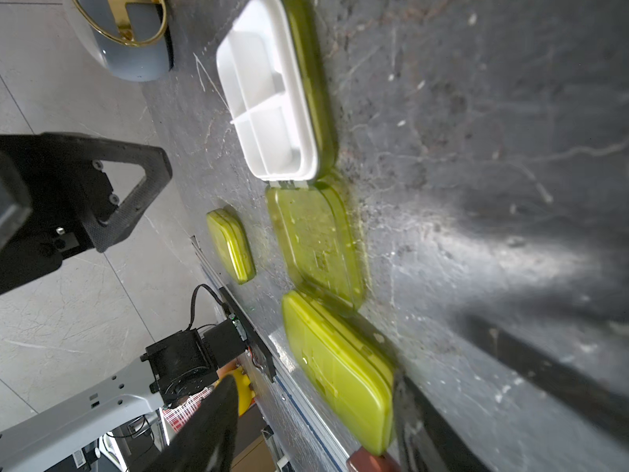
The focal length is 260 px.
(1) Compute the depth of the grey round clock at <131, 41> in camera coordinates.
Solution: Somewhere near 8.3 in.
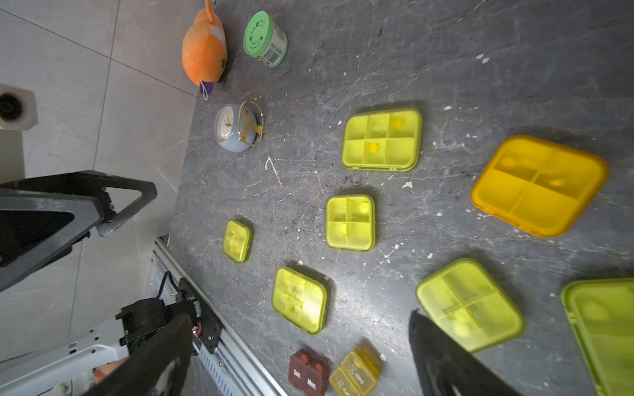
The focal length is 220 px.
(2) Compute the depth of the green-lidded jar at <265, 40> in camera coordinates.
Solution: Somewhere near 14.9 in.
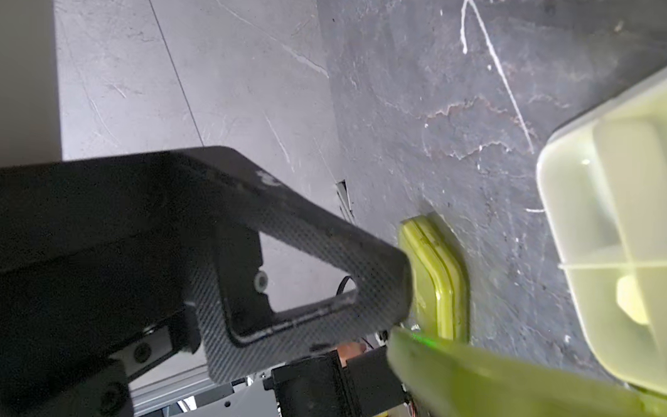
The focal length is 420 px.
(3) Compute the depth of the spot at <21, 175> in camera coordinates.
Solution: Somewhere near 3.9 in.
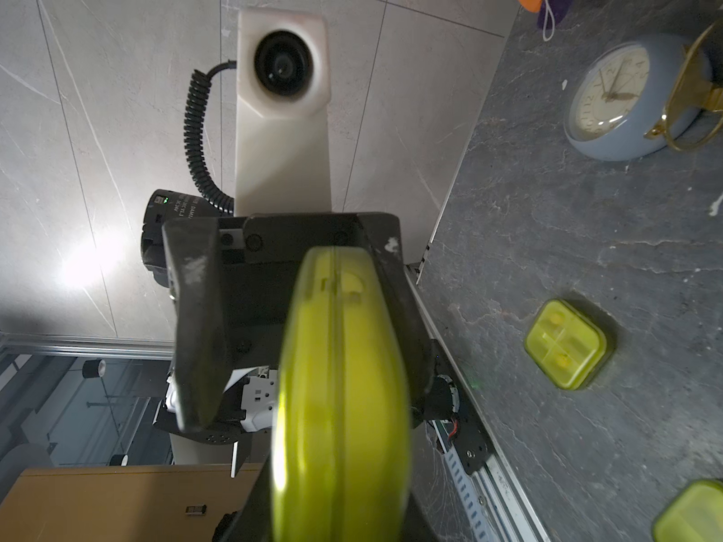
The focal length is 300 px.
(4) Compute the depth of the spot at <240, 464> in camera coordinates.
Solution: Somewhere near 3.0 in.
